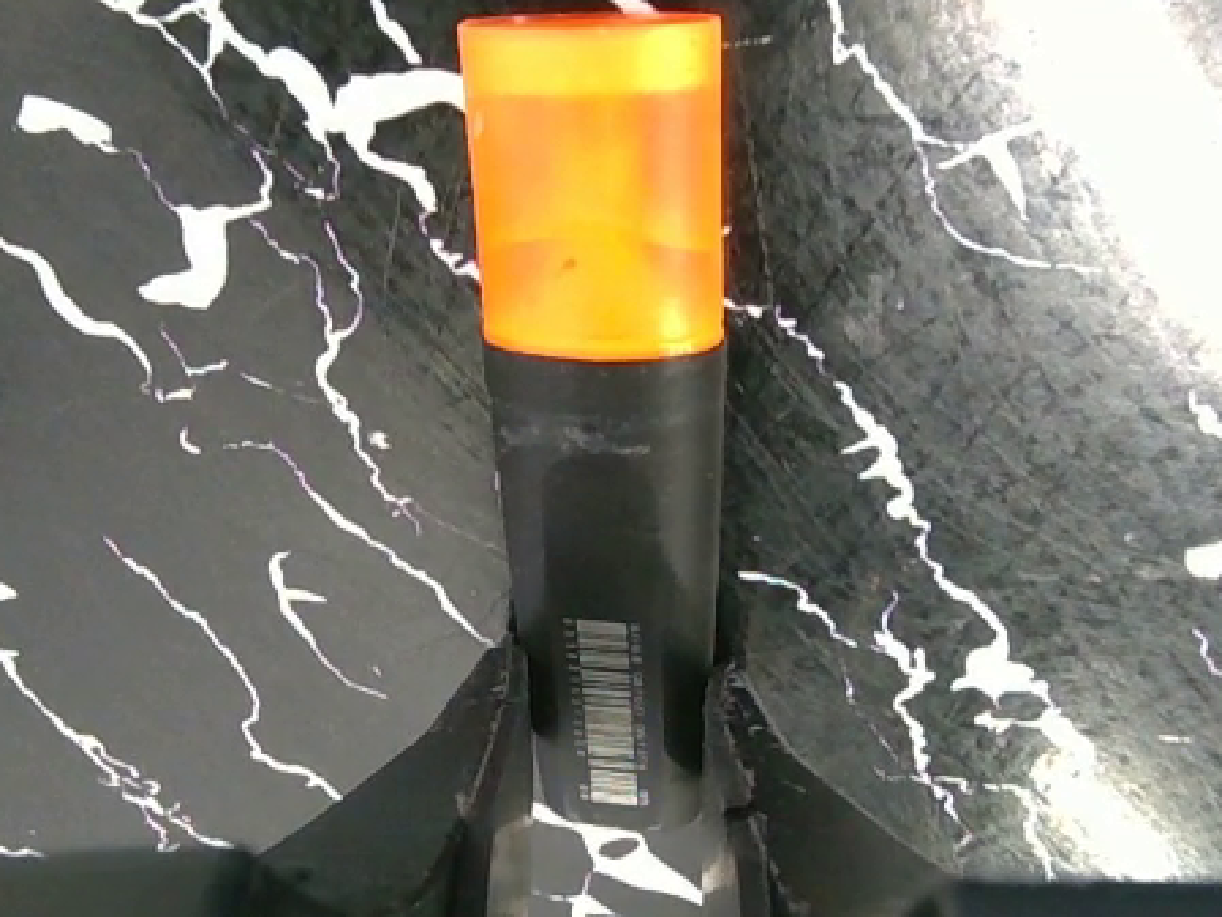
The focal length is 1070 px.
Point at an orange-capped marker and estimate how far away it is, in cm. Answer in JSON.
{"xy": [591, 107], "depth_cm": 10.1}
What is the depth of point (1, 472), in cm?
14.9
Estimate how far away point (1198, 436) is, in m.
0.13
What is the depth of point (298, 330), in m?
0.13
